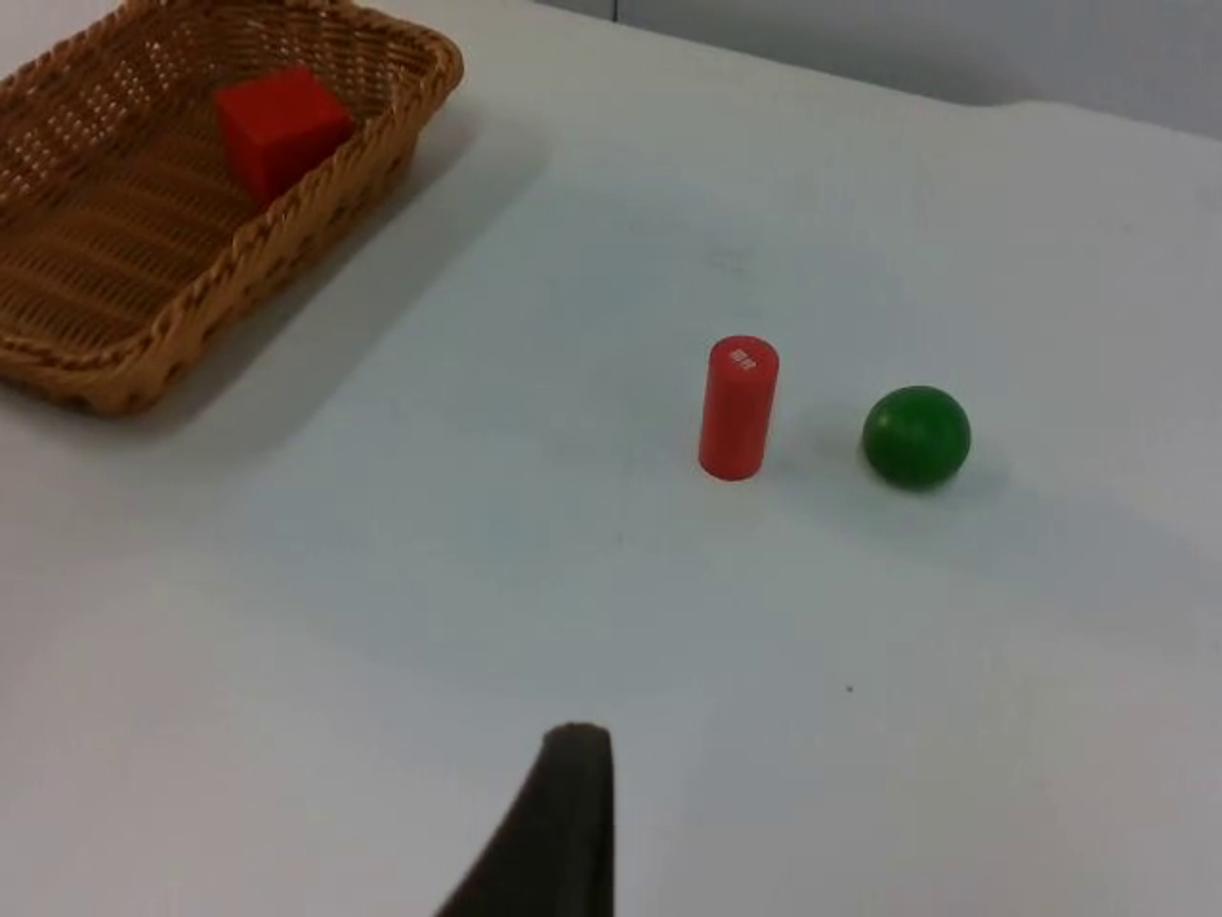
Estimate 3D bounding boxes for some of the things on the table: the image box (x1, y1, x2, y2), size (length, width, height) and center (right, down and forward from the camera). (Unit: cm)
1. red cylinder: [699, 336, 779, 481], [2.8, 2.7, 6.1], [5.2, -1.7, 49.5] cm
2. green ball: [861, 386, 972, 489], [4.1, 3.3, 3.9], [12.8, -0.3, 49.9] cm

